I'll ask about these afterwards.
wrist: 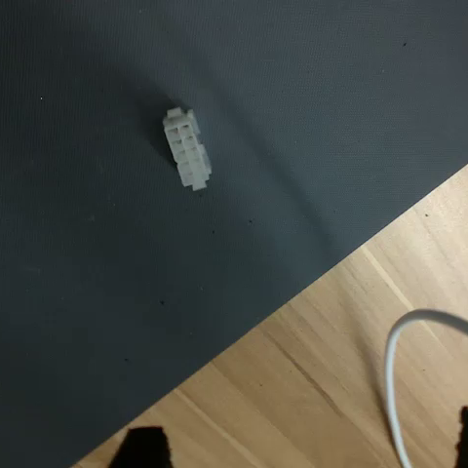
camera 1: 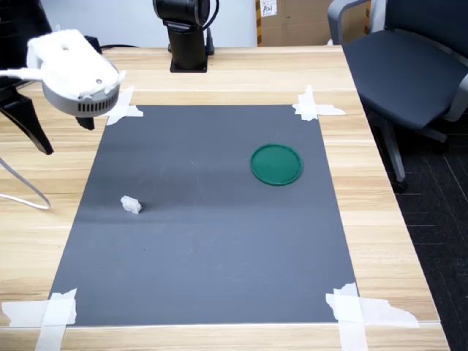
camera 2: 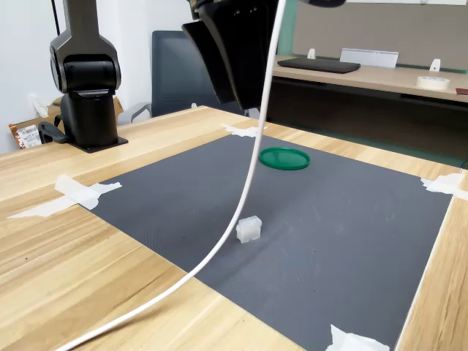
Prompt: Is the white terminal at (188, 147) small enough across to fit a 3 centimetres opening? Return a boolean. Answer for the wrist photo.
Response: true

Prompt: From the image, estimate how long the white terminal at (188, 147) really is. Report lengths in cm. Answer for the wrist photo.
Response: 3.1 centimetres

